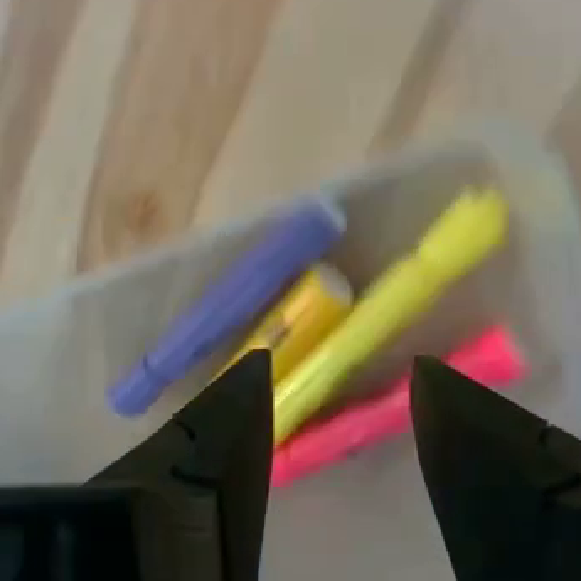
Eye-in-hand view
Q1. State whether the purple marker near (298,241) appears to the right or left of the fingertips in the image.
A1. left

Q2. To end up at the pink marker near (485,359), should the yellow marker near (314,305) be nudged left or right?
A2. right

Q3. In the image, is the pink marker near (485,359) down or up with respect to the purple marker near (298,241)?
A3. down

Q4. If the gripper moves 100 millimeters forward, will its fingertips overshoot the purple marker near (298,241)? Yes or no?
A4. Yes.

